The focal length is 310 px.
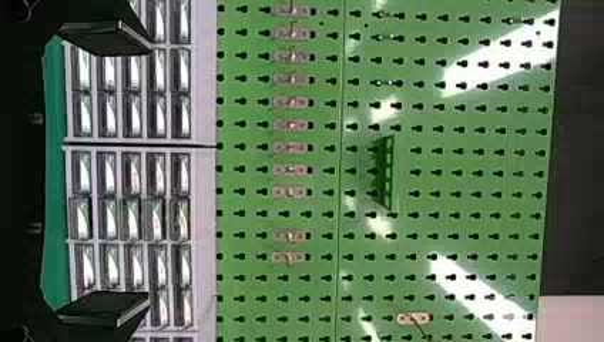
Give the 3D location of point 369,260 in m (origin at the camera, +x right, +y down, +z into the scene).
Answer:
(0.153, 0.199, 0.712)

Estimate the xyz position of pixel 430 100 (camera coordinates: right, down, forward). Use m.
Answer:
(0.288, -0.166, 0.694)

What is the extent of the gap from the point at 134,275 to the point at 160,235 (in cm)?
9.0

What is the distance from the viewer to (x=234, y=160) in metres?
0.685

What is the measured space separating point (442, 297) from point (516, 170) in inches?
13.56

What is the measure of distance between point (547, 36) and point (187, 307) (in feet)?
3.128

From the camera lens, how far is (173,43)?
0.520 metres

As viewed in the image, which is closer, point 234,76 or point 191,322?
point 191,322

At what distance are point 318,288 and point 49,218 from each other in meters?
0.532

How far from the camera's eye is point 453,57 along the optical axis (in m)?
0.689

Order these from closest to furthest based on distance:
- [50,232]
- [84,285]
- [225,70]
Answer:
[50,232]
[84,285]
[225,70]

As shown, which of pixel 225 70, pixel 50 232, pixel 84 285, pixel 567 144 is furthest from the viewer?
pixel 567 144

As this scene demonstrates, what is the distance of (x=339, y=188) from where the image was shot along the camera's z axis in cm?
69.8

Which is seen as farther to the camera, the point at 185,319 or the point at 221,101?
the point at 221,101

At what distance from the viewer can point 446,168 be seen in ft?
2.313

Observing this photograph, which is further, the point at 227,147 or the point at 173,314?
the point at 227,147

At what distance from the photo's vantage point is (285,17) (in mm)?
669

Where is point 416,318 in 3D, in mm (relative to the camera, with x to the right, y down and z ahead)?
(267, 342, 722)

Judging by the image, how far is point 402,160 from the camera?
69.4 cm

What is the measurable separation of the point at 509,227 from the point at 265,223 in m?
0.572

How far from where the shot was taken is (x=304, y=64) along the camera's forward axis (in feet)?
2.221

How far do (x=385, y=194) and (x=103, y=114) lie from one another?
1.839 feet

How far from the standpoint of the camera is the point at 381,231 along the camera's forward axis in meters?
0.708
